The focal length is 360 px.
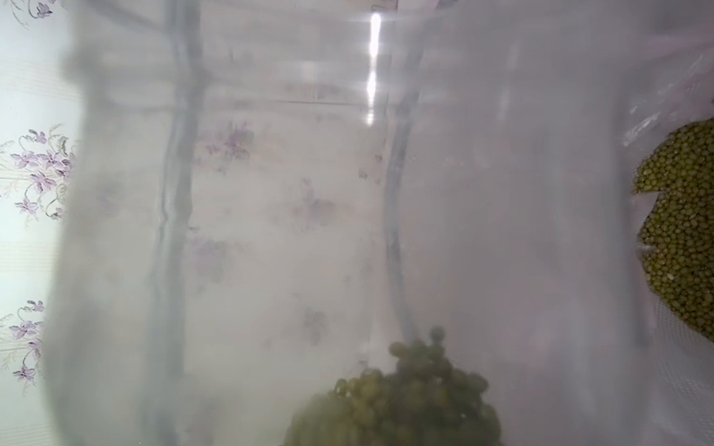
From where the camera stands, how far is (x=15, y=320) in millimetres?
439

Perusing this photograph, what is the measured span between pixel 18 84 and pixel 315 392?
1.818 ft

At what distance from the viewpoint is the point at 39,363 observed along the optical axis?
448 mm

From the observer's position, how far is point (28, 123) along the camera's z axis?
451mm

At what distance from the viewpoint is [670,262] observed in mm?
285

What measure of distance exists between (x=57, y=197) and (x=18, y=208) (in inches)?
1.77

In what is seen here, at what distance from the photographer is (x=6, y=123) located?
440mm

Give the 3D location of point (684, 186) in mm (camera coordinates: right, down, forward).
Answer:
(231, -23, 279)

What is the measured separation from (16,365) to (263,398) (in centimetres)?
49.5

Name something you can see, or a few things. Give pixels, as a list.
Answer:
- clear jar [324, 182]

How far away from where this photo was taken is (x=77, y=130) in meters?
0.477

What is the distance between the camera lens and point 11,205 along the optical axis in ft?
1.448

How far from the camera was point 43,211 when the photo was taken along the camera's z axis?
458 mm

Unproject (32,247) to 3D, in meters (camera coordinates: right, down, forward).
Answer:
(-0.433, 0.030, 0.451)
